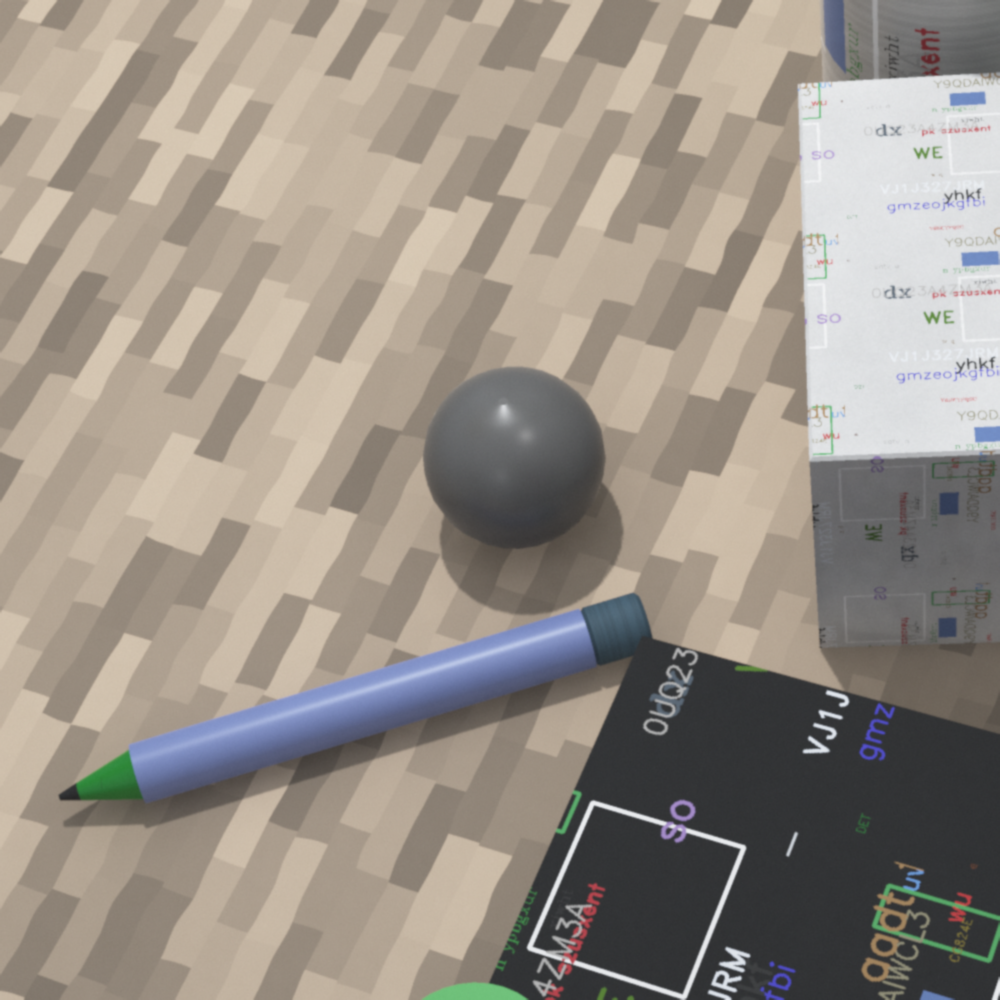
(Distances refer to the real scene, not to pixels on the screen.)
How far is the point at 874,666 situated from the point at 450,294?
0.17 meters

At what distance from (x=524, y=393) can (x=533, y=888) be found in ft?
0.41

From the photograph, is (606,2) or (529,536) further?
(606,2)

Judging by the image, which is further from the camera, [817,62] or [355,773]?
[817,62]

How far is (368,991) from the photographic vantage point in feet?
2.09

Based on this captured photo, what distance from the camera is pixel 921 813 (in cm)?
61.9

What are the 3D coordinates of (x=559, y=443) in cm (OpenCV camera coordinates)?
(1.4, -1.4, 67.3)

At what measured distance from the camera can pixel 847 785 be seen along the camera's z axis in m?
0.63

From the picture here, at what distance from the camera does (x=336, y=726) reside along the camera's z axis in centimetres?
66.6

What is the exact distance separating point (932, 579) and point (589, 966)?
12.4cm

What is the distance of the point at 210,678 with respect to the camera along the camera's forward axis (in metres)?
0.69

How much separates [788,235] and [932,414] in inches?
5.84

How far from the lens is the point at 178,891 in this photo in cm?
65.8

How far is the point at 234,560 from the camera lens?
2.338 feet

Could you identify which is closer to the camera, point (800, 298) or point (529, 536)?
point (529, 536)

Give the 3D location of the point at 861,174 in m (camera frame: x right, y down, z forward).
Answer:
(0.086, -0.077, 0.661)

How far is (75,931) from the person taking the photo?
65.5 cm
